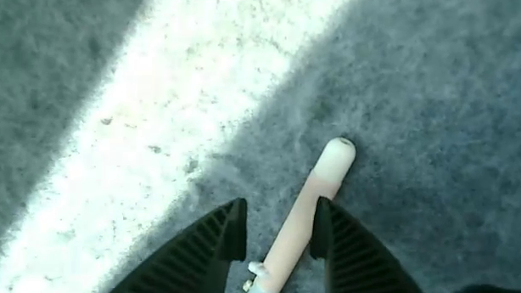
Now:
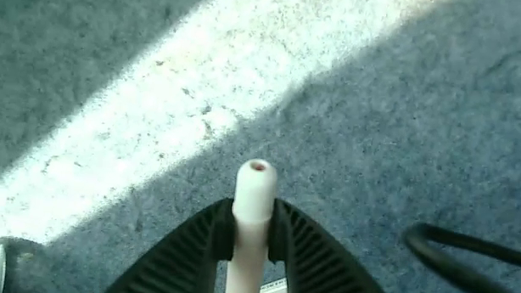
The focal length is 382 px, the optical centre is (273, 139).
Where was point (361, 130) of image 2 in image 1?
[421, 134]
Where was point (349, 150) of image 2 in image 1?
[410, 167]
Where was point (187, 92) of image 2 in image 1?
[157, 149]
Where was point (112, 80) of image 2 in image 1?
[53, 161]
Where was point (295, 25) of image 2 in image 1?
[284, 10]
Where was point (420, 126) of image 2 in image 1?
[508, 104]
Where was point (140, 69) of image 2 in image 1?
[84, 136]
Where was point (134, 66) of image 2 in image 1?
[75, 135]
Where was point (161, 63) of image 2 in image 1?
[109, 120]
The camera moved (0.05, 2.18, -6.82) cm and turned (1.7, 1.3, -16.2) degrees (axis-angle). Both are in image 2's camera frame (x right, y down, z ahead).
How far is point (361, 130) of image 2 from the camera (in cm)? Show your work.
Same point in image 1: (421, 134)
Lens distortion: small
With the camera's turn undone = (421, 134) rotated by (-1.7, -1.3, 16.2) degrees = (405, 185)
Shift in y = 185 - 130 = 55 px
Pixels from centre = 185 - 139 = 46 px
Depth = (focal length * move down - pixels from centre * move ahead) / shift = (382 * 2.18 - 46 * (-6.82)) / 55 = (832.76 - (-313.72)) / 55 = 1146.48 / 55 = 20.8 cm
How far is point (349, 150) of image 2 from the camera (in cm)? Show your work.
Same point in image 1: (410, 167)
Lens distortion: small
With the camera's turn undone = (410, 167) rotated by (-1.7, -1.3, 16.2) degrees = (386, 214)
Shift in y = 214 - 150 = 64 px
Pixels from centre = 214 - 139 = 75 px
Depth = (focal length * move down - pixels from centre * move ahead) / shift = (382 * 2.18 - 75 * (-6.82)) / 64 = (832.76 - (-511.5)) / 64 = 1344.26 / 64 = 21.0 cm
